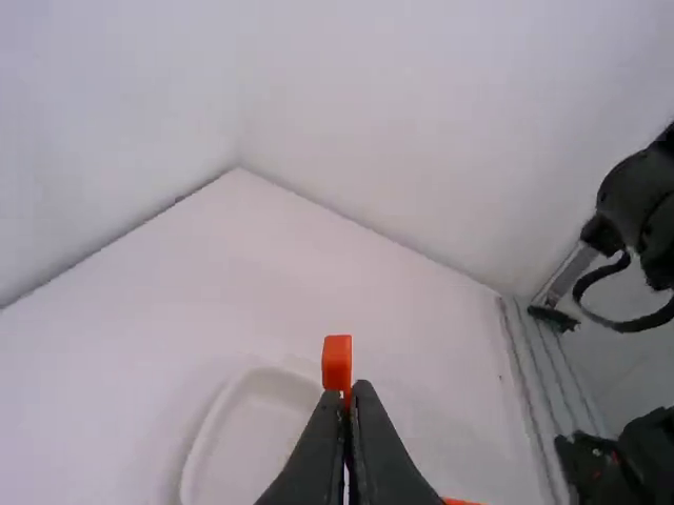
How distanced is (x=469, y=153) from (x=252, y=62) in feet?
1.555

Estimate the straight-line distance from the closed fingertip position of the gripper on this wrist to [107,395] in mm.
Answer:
400

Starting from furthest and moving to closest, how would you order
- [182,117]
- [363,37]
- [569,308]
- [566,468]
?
[569,308], [363,37], [182,117], [566,468]

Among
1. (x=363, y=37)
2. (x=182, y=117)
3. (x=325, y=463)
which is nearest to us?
(x=325, y=463)

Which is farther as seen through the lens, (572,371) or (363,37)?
(363,37)

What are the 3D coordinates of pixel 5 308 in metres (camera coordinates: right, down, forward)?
(-0.363, 0.056, 0.434)

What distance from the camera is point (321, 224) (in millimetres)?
900

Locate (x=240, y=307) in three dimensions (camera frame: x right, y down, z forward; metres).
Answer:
(-0.149, 0.072, 0.580)

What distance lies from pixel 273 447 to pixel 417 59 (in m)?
0.720

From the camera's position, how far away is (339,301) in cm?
69.2

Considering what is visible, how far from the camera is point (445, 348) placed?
70.3 centimetres

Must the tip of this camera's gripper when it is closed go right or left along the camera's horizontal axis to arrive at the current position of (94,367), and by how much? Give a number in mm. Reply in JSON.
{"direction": "left", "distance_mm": 259}

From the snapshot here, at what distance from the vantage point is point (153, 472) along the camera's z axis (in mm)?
361

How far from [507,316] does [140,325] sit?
0.683m

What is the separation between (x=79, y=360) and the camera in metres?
0.419

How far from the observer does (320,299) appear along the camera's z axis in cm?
67.3

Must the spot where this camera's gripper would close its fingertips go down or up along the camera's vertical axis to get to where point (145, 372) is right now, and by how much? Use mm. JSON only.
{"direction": "down", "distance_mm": 90}

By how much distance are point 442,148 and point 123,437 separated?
0.739 m

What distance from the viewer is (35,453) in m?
0.338

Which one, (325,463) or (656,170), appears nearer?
(325,463)

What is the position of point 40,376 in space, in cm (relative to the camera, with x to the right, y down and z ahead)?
(-29.3, 11.5, 39.0)

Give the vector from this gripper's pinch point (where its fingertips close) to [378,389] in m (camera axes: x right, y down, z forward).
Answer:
(0.044, 0.147, 0.464)

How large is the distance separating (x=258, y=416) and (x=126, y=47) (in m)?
0.444

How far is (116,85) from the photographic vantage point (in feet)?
1.563

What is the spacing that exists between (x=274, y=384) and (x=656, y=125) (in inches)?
31.89

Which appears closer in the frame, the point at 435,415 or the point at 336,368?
the point at 336,368

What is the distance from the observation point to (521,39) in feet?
2.439
